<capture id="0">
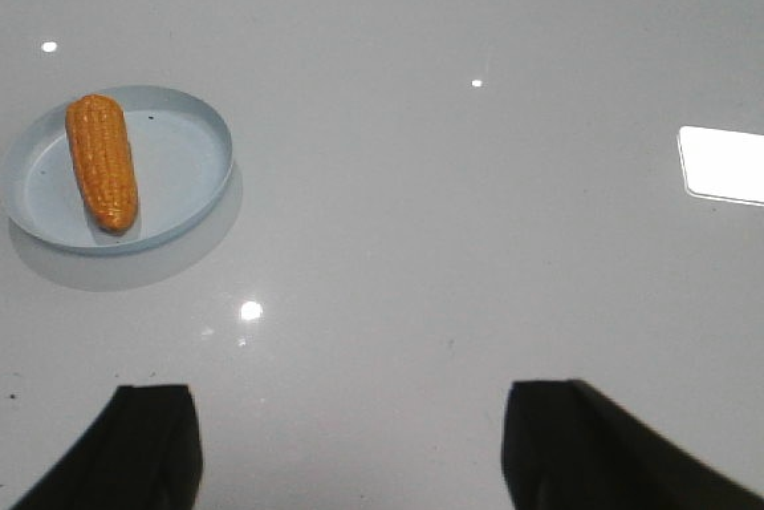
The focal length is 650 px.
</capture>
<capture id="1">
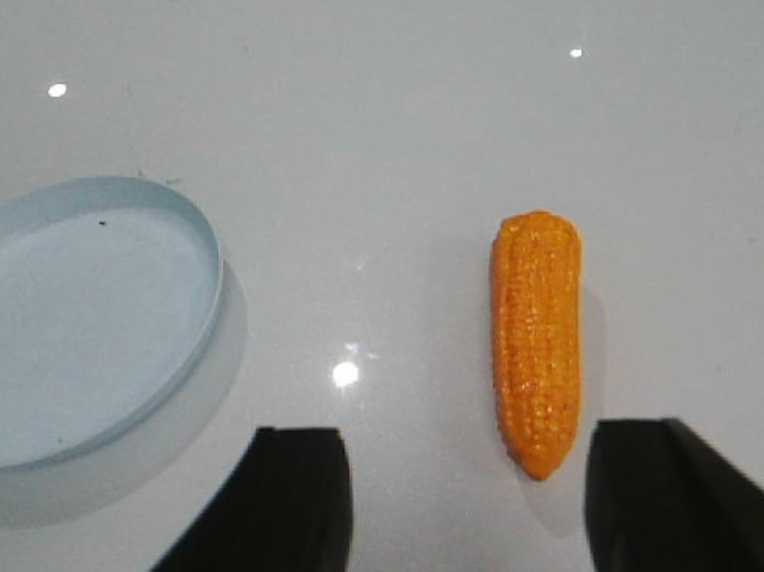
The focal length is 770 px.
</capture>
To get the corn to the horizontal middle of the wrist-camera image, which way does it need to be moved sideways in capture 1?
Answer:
Left.
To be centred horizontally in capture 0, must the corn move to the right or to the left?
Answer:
Right.
